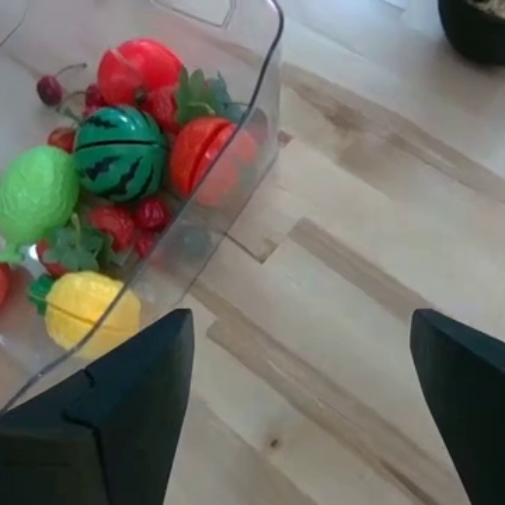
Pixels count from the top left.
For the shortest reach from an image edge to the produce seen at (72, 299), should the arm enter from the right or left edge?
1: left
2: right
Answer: 1: left
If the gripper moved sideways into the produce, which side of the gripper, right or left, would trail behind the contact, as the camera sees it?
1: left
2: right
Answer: 2: right
